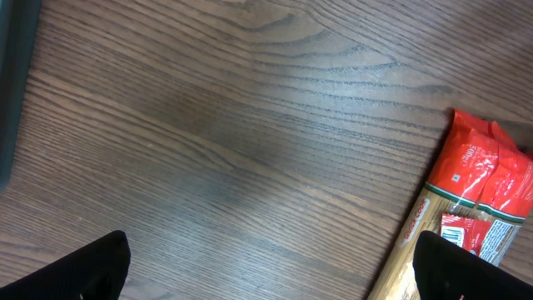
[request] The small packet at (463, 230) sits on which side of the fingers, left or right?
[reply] right
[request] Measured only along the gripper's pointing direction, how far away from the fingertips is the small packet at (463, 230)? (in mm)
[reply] around 93 millimetres
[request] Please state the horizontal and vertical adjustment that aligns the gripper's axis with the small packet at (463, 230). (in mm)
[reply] 157 millimetres to the right, 79 millimetres down
